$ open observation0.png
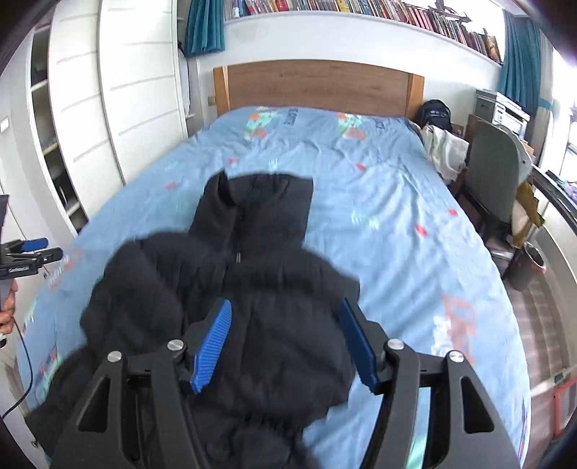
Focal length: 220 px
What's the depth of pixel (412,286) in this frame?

0.402 meters, roughly.

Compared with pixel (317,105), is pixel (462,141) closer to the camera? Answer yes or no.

yes

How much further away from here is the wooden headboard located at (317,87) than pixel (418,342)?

0.964 meters, approximately.

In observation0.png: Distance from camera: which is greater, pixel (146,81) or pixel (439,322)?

Looks like pixel (146,81).

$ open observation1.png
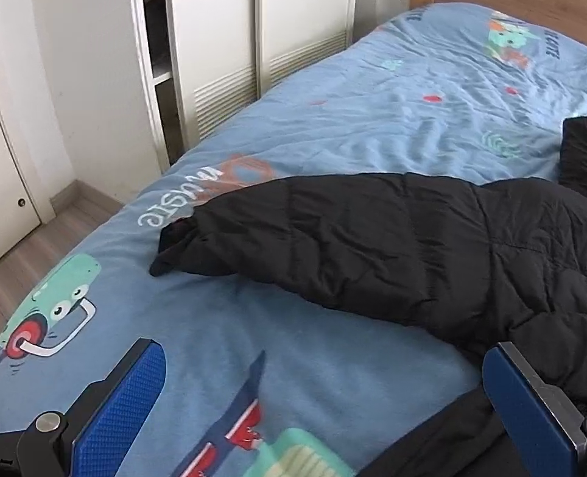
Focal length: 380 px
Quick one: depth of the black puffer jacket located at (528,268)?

Its depth is about 0.325 meters.

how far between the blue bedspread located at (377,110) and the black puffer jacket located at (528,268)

I get 0.436 meters.

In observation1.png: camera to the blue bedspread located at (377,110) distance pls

It's 0.655 meters away.

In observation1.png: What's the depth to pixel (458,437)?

It's roughly 0.224 meters from the lens.

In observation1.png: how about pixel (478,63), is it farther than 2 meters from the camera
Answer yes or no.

no

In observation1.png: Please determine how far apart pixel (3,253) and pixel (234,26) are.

It comes to 1.167 meters.

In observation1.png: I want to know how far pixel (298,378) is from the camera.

Around 0.311 meters.

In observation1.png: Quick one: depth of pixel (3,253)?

Estimated at 1.106 meters.

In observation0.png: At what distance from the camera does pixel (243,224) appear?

About 0.472 meters.

